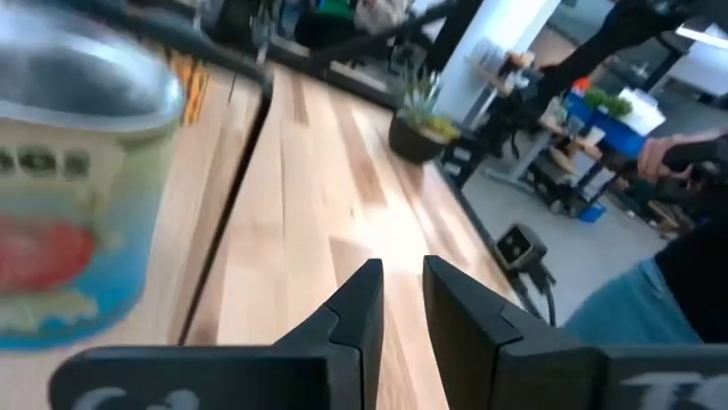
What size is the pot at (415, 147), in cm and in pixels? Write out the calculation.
Physical size ≈ 8.5 cm
Opposite edges: (389, 130), (435, 157)
Apparent size = √((435 - 389)² + (157 - 130)²) = 53 px
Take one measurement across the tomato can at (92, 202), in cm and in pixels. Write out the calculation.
Physical size ≈ 12.0 cm
Opposite edges: (92, 23), (92, 334)
Apparent size = 334 - 23 = 311 px
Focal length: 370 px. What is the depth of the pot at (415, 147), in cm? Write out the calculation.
Distance = focal length × physical size / apparent size = 370 × 8.5 / 53 = 59.3 cm
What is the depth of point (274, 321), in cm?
24.5
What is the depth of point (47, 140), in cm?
9.0
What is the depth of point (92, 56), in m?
0.123
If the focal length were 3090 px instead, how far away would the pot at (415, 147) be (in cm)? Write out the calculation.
Distance = focal length × physical size / apparent size = 3090 × 8.5 / 53 = 495.6 cm
